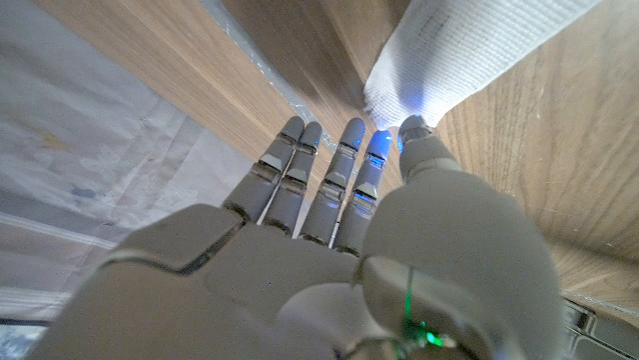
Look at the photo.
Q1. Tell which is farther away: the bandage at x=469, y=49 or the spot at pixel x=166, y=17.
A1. the spot at pixel x=166, y=17

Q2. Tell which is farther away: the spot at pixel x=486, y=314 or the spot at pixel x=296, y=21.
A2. the spot at pixel x=296, y=21

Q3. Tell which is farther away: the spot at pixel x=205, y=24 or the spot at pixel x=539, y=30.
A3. the spot at pixel x=205, y=24

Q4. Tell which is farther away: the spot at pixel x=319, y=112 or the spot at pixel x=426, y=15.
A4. the spot at pixel x=319, y=112

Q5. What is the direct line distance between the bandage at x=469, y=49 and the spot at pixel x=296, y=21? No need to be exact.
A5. approximately 0.09 metres

